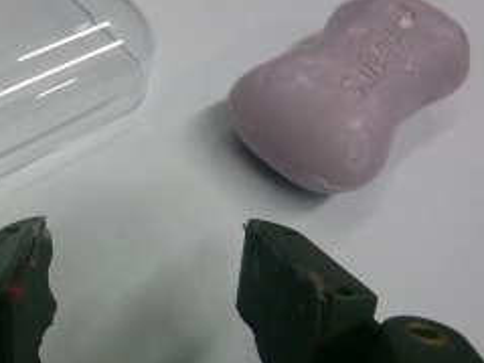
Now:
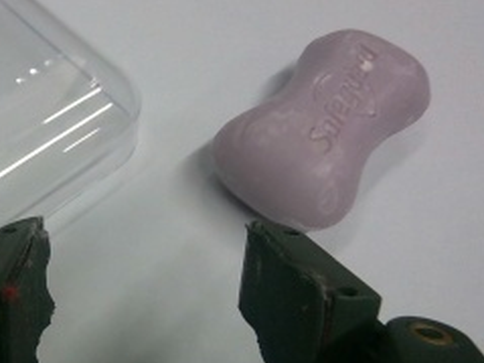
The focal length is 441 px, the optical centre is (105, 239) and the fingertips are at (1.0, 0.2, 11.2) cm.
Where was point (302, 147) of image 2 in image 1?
[333, 94]
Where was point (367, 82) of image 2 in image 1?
[406, 38]
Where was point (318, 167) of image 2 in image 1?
[350, 116]
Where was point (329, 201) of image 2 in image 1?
[359, 156]
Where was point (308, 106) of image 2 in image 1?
[341, 55]
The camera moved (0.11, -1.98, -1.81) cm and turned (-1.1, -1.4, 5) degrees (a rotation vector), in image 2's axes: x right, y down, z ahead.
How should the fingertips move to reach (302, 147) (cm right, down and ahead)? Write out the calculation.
In image 1: (333, 94)
Lens distortion: small
Corrected for the turn = (333, 94) rotated by (1.1, 1.4, -5) degrees = (334, 62)
Shift in y = 62 - 147 = -85 px
Pixels from centre = 62 - 239 = -177 px
Depth = (focal length * move down - pixels from centre * move ahead) / shift = (441 * (-1.98) - (-177) * (-1.81)) / (-85) = (-873.18 - 320.37) / (-85) = -1193.55 / (-85) = 14.0 cm
Right of the camera = (x - centre x) * depth / focal length = (302 - 105) * 14.0 / 441 = 6.3 cm
Down from the camera = (y - centre y) * depth / focal length = (147 - 239) * 14.0 / 441 = -2.9 cm
From the fingertips = (right, down, depth) - fingertips = (6.3, -2.9, 14.0) - (1.0, 0.2, 11.2) = (5.3, -3.1, 2.8) cm
Would closing now pinch that exact spot? no
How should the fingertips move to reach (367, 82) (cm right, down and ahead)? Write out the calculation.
In image 1: (406, 38)
Lens distortion: small
Corrected for the turn = (406, 38) rotated by (1.1, 1.4, -5) degrees = (405, -3)
Shift in y = -3 - 82 = -85 px
Pixels from centre = -3 - 239 = -242 px
Depth = (focal length * move down - pixels from centre * move ahead) / shift = (441 * (-1.98) - (-242) * (-1.81)) / (-85) = (-873.18 - 438.02) / (-85) = -1311.2 / (-85) = 15.4 cm
Right of the camera = (x - centre x) * depth / focal length = (367 - 105) * 15.4 / 441 = 9.1 cm
Down from the camera = (y - centre y) * depth / focal length = (82 - 239) * 15.4 / 441 = -5.5 cm
From the fingertips = (right, down, depth) - fingertips = (9.1, -5.5, 15.4) - (1.0, 0.2, 11.2) = (8.1, -5.7, 4.2) cm
Would closing now pinch that exact spot? no
